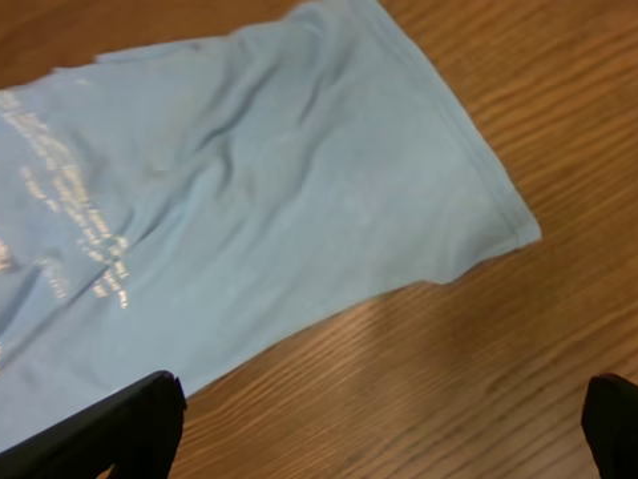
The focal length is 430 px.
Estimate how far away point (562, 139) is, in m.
0.280
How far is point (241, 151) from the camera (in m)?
0.296
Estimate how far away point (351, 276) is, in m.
0.288
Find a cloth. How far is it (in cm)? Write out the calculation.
Pixel: (225, 181)
Endpoints: (154, 46), (252, 355)
Apparent span = √((252 − 154)² + (355 − 46)²) = 324 px
Physical span ≈ 22.8 cm
Distance = focal length × physical span / apparent span = 430 × 22.8 / 324 = 30.3 cm
